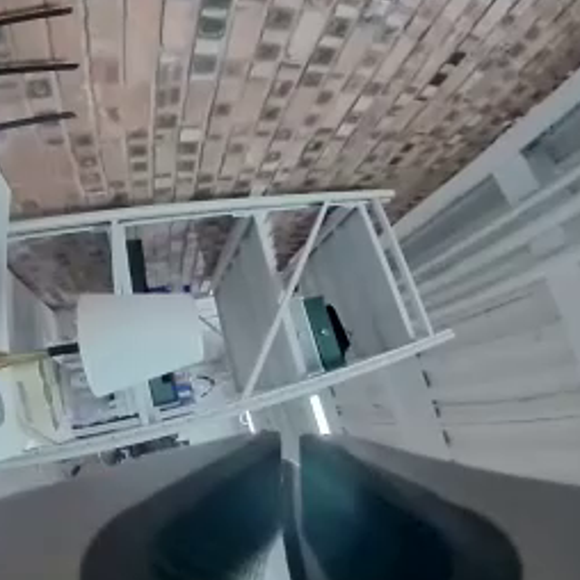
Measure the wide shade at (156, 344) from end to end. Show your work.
True size ≈ 20.5 cm
Edges: (78, 344), (202, 344)
Apparent size = 202 − 78 = 124 px
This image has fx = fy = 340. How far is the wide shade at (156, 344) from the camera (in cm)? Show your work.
Depth = focal length × true size / apparent size = 340 × 20.5 / 124 = 56.2 cm
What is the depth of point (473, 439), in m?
2.603
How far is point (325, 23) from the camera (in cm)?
69.6
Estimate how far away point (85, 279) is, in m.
1.568
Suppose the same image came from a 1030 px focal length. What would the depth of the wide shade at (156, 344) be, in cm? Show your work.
Depth = focal length × true size / apparent size = 1030 × 20.5 / 124 = 170.3 cm
